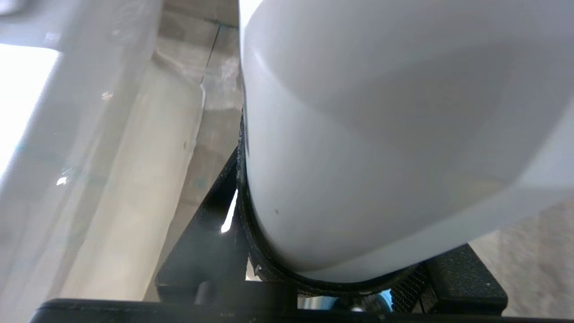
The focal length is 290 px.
How far away from the viewer does the spot at pixel (153, 212) sit in centimetres?
Answer: 46.7 cm
Work out whether the spot at pixel (526, 237) or the spot at pixel (189, 14) is the more distant one.
Answer: The spot at pixel (189, 14)
Give the depth of the spot at pixel (534, 233) relative to the camera. (Unit: centimetres)
Answer: 54.7 cm
How far apart are the spot at pixel (227, 39) and the spot at pixel (171, 186) in real space, point to point in centimetres?
Answer: 35.2 cm
Determine whether the spot at pixel (171, 186) is positioned farther from the camera than the spot at pixel (227, 39).
Answer: No
At what distance from the camera does the spot at pixel (209, 135) appear in centimetres?
Answer: 57.3 cm
How far do you reckon the spot at pixel (189, 14) is from the spot at pixel (153, 212) in centimetres?
Answer: 44.0 cm
